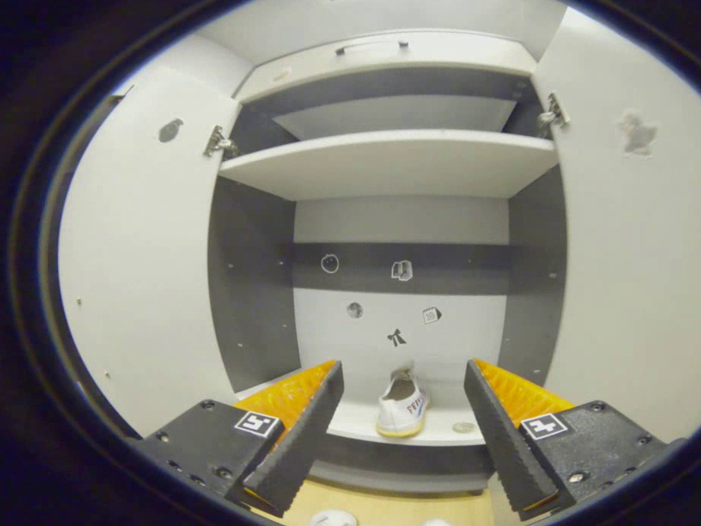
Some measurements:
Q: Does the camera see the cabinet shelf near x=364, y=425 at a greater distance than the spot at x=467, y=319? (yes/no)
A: No.
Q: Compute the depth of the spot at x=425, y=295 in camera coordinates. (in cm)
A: I'd estimate 49.6 cm.
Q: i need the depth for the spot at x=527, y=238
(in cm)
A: Depth: 32.6 cm.
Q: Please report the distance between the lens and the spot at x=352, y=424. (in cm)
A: Roughly 31.5 cm.
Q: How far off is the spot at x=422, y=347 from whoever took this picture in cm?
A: I'd estimate 49.5 cm.
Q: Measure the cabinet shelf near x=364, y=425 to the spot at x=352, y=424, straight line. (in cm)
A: Best guess: 2.1 cm.
